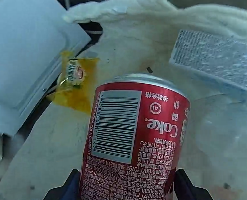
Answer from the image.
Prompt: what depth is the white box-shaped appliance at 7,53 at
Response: 283 millimeters

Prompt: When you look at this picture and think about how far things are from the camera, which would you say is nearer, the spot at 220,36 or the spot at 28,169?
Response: the spot at 220,36

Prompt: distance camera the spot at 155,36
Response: 257 millimeters

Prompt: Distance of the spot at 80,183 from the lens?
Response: 96 millimeters

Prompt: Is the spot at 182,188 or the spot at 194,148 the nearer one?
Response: the spot at 182,188

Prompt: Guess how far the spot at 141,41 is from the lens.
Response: 286 millimeters

